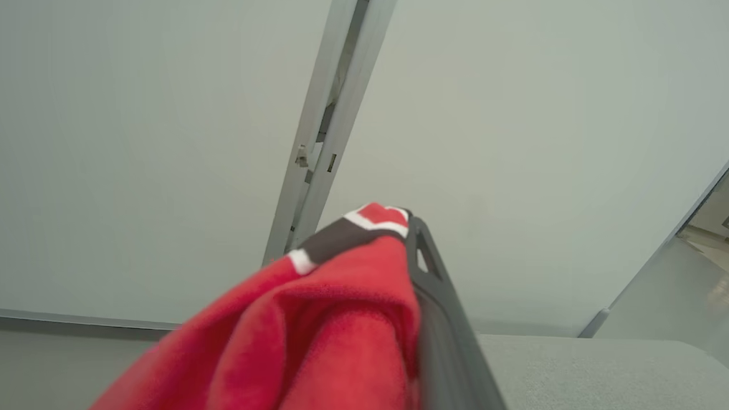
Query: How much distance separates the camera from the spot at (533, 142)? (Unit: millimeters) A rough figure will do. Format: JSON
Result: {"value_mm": 684}
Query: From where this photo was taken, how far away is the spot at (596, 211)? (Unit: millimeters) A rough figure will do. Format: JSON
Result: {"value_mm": 823}
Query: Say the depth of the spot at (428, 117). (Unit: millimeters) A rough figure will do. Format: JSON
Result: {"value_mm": 614}
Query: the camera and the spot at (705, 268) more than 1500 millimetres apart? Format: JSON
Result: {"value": true}
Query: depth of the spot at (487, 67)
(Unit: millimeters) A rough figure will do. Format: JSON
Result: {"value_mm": 584}
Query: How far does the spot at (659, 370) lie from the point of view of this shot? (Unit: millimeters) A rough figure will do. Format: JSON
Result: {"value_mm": 601}
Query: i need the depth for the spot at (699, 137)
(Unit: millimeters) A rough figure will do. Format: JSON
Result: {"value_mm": 764}
